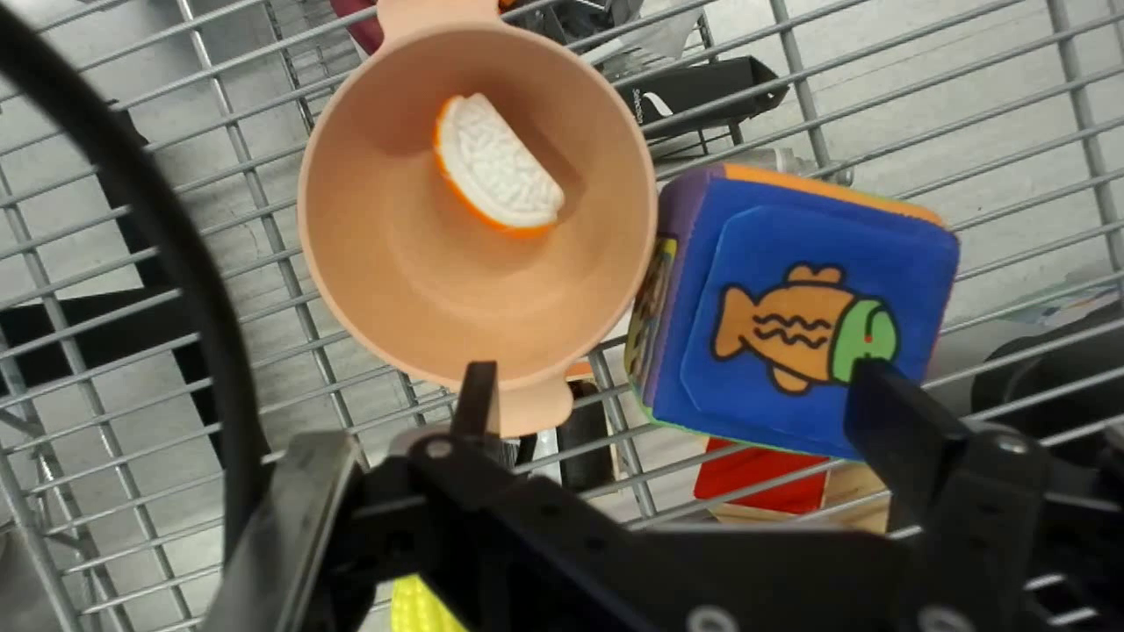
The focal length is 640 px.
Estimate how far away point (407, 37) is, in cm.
20.7
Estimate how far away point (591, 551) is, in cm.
7.9
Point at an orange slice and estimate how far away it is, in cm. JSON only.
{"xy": [501, 183], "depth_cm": 23.2}
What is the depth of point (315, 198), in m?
0.217
